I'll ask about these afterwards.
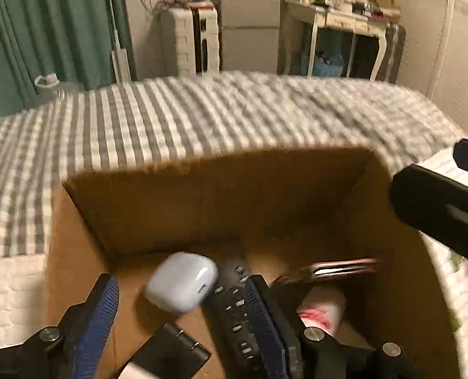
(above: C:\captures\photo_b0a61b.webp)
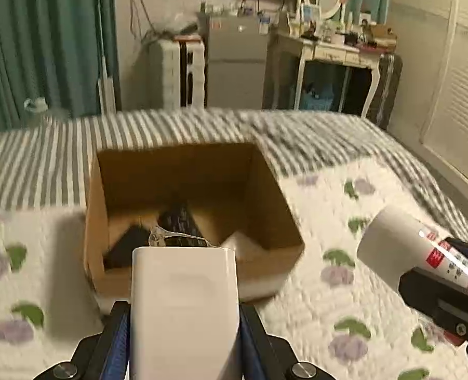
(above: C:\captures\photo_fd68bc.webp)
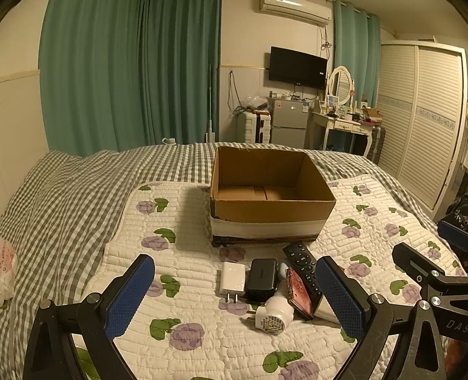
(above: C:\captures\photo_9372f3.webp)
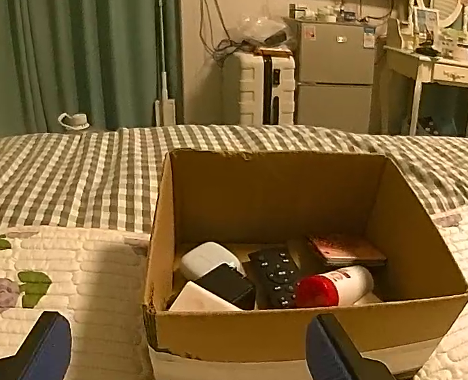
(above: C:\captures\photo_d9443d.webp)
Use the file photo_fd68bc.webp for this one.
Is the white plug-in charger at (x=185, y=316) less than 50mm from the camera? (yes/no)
No

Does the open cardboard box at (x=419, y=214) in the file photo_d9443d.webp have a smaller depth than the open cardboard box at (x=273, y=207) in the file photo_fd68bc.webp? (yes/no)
Yes

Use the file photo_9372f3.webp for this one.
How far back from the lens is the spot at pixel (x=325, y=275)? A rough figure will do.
90mm

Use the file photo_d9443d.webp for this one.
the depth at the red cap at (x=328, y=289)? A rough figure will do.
315mm

